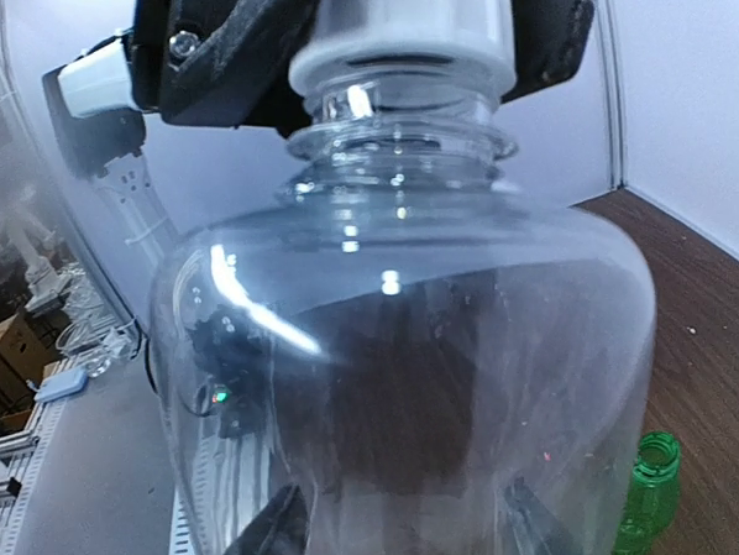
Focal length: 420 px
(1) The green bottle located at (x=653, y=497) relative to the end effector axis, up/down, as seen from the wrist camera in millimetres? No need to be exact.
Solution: down: 102 mm
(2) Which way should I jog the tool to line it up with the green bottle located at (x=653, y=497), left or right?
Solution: right
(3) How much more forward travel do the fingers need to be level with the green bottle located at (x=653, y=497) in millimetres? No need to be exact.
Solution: approximately 60 mm
